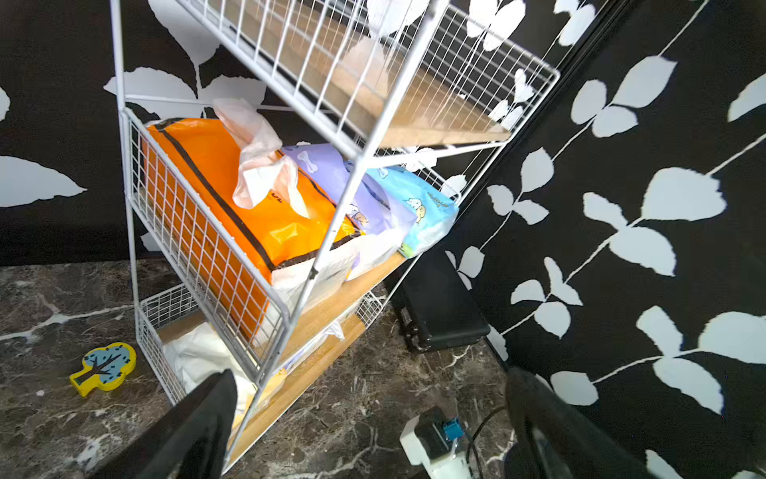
If the end effector travels 70 mm straight along where it's pointed, does it stop short of the orange pack?
1. Yes 2. No
=> 1
How far across, left or right, is the orange pack from the jaws?
1. 60 mm to the left 2. 60 mm to the right
=> 1
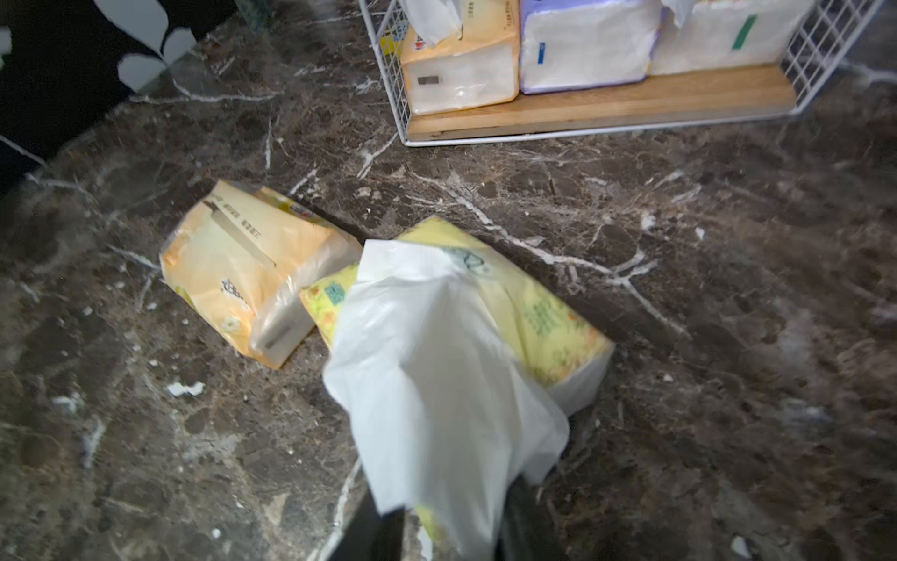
If the end effector travels 60 mm straight along where it's pointed, does it stop short of the pale yellow tissue pack located at [250, 246]?
1. Yes 2. No
=> 1
How far across, left or right, is the pale yellow tissue pack located at [250, 246] from the jaws?
1. 122 mm to the right 2. 122 mm to the left
=> 2
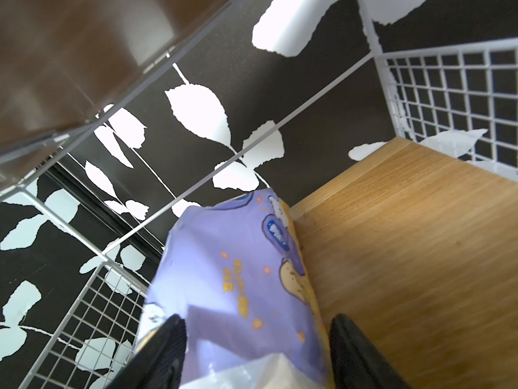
If the end effector travels 10 mm straight along where it's pointed, does it stop short of the lilac pack?
1. Yes 2. No
=> 1
How far across, left or right, is the lilac pack from the jaws, in mm?
=> 12 mm to the left
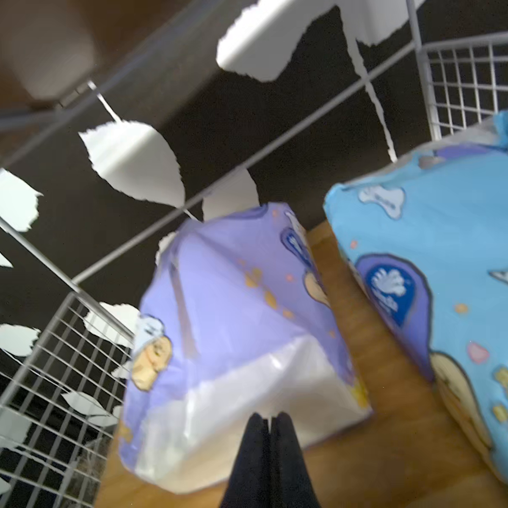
How far across, left or right, is the light blue pack located at [507, 251] from the jaws?
1. 68 mm to the left 2. 68 mm to the right
=> 2
